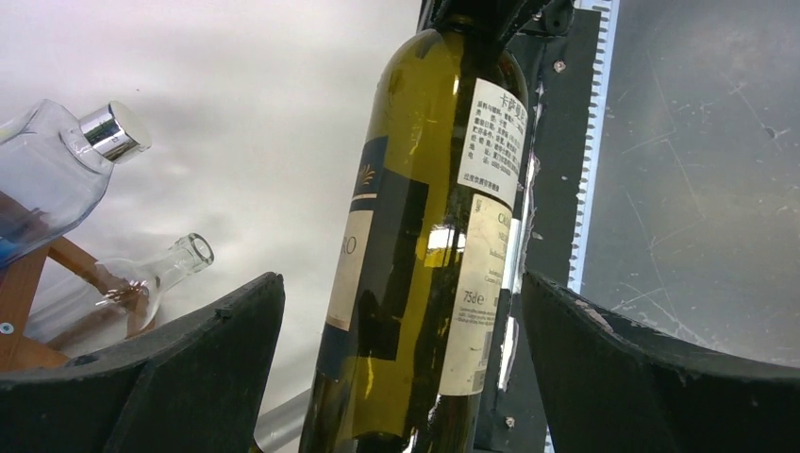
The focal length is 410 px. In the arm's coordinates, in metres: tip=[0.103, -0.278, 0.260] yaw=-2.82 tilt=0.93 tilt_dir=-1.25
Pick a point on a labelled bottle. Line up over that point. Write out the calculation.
Labelled bottle: at (87, 315)
Where the gripper would land: (401, 277)
Offset right in the picture ≈ -0.251 m
Offset up in the picture ≈ -0.042 m
Picture right, in the arm's axes = (cos(yaw), sin(yaw)) = (cos(-2.82), sin(-2.82)) = (-0.949, -0.316)
Picture up, in the arm's axes = (-sin(yaw), cos(yaw)) = (0.316, -0.949)
Move = offset right × picture right + offset up × picture up = -0.251 × (-0.949, -0.316) + (-0.042) × (0.316, -0.949) = (0.225, 0.119) m
New position = tip + move = (0.103, -0.278) + (0.225, 0.119) = (0.328, -0.159) m
Length of the move = √(0.225² + 0.119²) = 0.255 m
Lined up before moving (within 0.02 m)? 0.255 ≥ 0.02, so no
